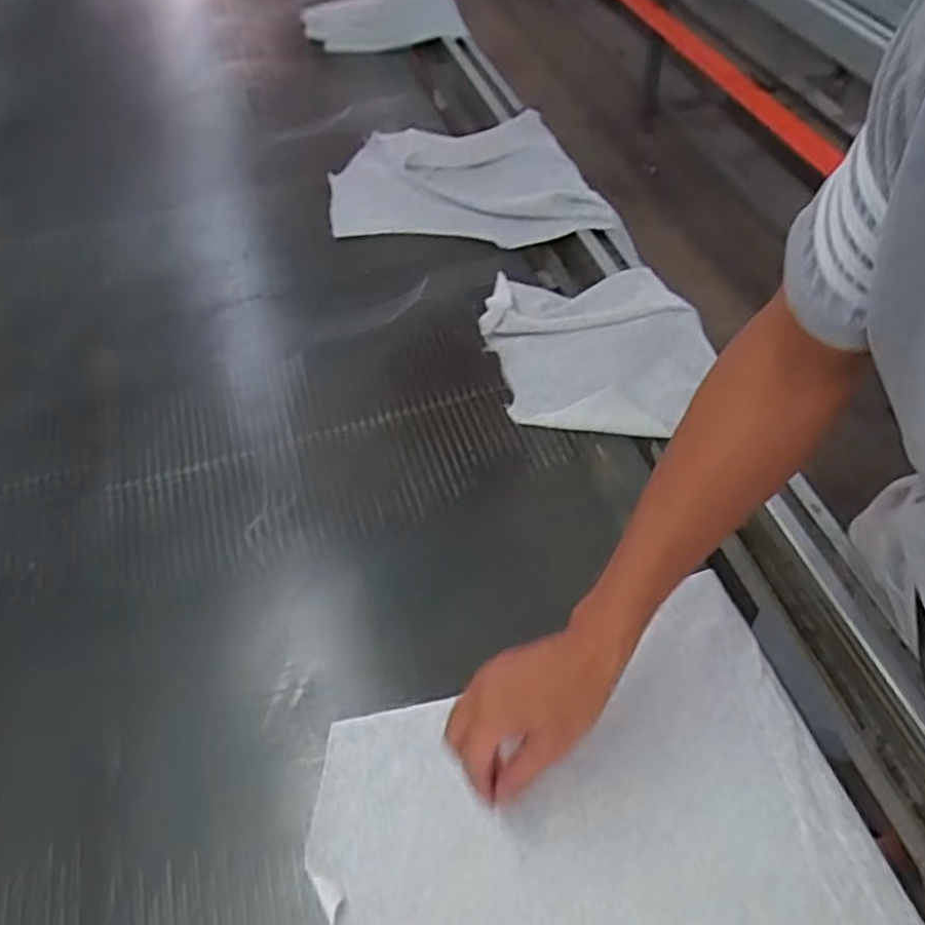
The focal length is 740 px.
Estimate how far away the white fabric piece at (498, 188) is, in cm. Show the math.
Endpoints: (329, 219), (617, 214)
Actual size ≈ 42.7 cm
Size in the image = √((617 - 329)² + (219 - 214)²) = 288 px
Depth = focal length × actual size / size in the image = 740 × 42.7 / 288 = 109.7 cm
